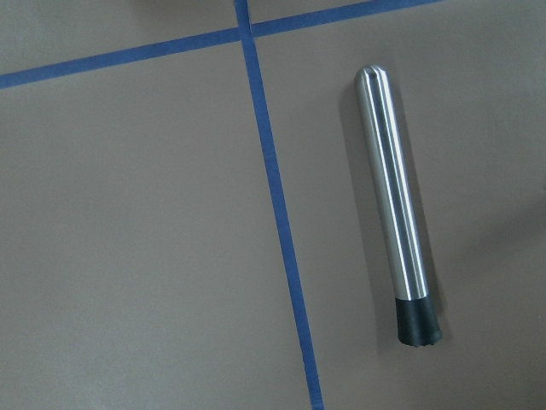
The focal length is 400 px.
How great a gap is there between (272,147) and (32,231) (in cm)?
19.7

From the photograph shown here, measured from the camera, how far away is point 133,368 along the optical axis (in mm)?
318

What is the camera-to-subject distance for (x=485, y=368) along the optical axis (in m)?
0.319

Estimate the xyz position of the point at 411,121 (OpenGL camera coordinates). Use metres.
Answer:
(0.105, 0.065, -0.300)

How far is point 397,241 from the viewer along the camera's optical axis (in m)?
0.291

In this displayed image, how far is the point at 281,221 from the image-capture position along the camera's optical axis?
0.307 meters

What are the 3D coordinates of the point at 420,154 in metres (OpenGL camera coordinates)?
(0.112, 0.041, -0.303)

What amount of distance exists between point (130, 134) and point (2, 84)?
0.335ft

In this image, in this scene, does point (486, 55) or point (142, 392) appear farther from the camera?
point (142, 392)

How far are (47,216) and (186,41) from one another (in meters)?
0.171

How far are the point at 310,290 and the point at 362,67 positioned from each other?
0.574 feet

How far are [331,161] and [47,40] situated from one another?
0.754 feet

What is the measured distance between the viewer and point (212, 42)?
0.294m

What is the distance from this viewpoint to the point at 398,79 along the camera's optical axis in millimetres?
297

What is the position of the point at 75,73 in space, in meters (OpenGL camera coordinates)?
(-0.148, 0.100, -0.296)

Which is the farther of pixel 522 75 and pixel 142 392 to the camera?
pixel 142 392

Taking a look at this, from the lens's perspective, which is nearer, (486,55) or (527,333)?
(486,55)

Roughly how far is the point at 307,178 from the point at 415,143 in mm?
86

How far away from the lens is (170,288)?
0.312m

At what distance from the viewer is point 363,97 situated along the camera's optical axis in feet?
0.937

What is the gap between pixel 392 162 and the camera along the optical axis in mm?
286
